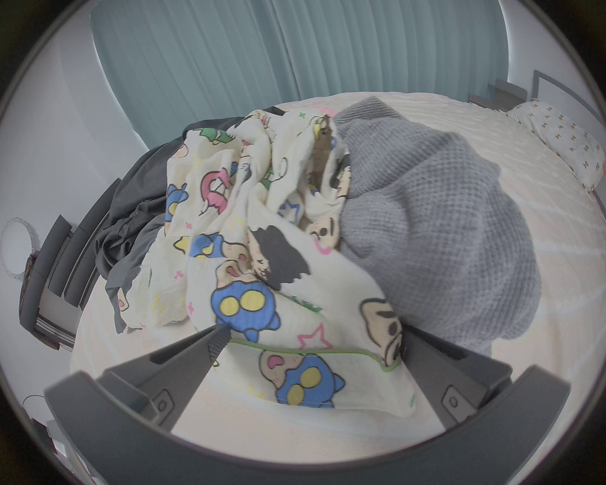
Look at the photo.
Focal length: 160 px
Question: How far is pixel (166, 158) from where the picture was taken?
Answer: Looks like 18.6 centimeters.

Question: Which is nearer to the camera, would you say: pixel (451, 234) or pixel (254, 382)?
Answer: The nearer one is pixel (451, 234).

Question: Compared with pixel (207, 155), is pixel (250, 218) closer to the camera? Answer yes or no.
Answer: Yes.

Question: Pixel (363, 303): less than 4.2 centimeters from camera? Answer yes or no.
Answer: No.

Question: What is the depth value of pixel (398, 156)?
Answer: About 7.7 centimeters.

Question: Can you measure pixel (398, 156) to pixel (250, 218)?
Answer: Around 9.5 centimeters, point to point.

